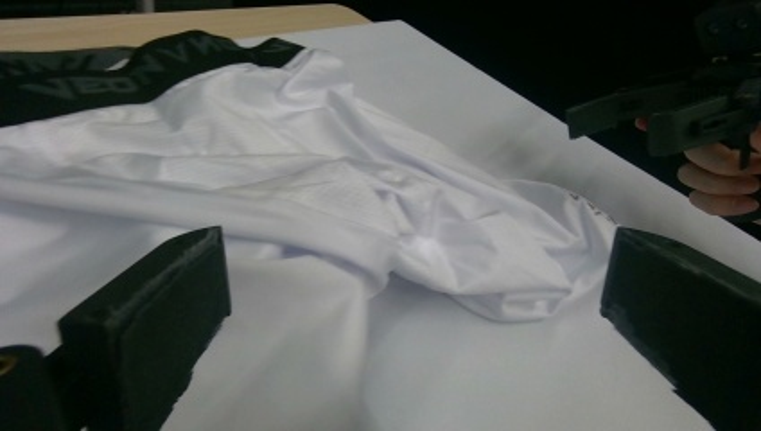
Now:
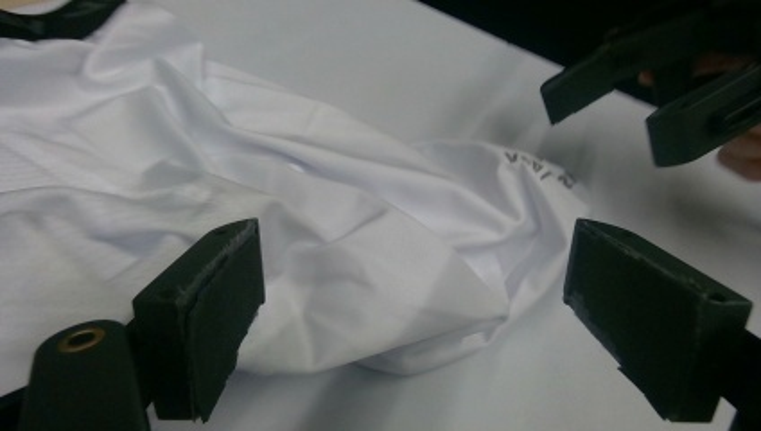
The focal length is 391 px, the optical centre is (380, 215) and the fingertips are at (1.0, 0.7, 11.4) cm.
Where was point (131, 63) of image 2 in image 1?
[312, 90]
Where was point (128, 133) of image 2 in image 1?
[317, 136]
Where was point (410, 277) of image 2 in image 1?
[517, 252]
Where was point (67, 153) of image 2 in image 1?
[289, 141]
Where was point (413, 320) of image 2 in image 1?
[519, 275]
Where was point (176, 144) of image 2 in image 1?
[355, 147]
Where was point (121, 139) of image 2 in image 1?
[314, 139]
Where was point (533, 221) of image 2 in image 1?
[587, 242]
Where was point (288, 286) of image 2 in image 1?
[437, 243]
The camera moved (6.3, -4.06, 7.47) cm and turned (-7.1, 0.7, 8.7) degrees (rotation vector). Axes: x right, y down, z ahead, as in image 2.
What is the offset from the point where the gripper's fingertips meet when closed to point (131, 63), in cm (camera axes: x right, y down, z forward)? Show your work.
Same point in image 1: (312, 90)
Lens distortion: small
With the camera's turn undone = (312, 90) rotated by (7.1, -0.7, -8.7) degrees = (281, 47)
Parallax in x = 281 - 131 = 150 px
Pixels from centre = 281 - 380 = -99 px
Depth = (focal length * move right - pixels from centre * move ahead) / parallax = (391 * 6.3 - (-99) * 7.47) / 150 = (2463.3 - (-739.53)) / 150 = 3202.83 / 150 = 21.4 cm
Right of the camera: about -13.8 cm
Down from the camera: about -8.4 cm
From the fingertips = (right, down, depth) - fingertips = (-13.8, -8.4, 21.4) - (1.0, 0.7, 11.4) = (-14.8, -9.1, 10.0) cm
Between the fingers? no
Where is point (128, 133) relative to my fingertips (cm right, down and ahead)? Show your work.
Same point in image 1: (317, 136)
Lens distortion: small
With the camera's turn undone = (317, 136) rotated by (7.1, -0.7, -8.7) degrees = (295, 95)
Parallax in x = 295 - 128 = 167 px
Pixels from centre = 295 - 380 = -85 px
Depth = (focal length * move right - pixels from centre * move ahead) / parallax = (391 * 6.3 - (-85) * 7.47) / 167 = (2463.3 - (-634.95)) / 167 = 3098.25 / 167 = 18.6 cm
Right of the camera = (x - centre x) * depth / focal length = (128 - 380) * 18.6 / 391 = -12.0 cm
Down from the camera = (y - centre y) * depth / focal length = (133 - 215) * 18.6 / 391 = -3.9 cm
From the fingertips = (right, down, depth) - fingertips = (-12.0, -3.9, 18.6) - (1.0, 0.7, 11.4) = (-13.0, -4.6, 7.2) cm
Between the fingers? no
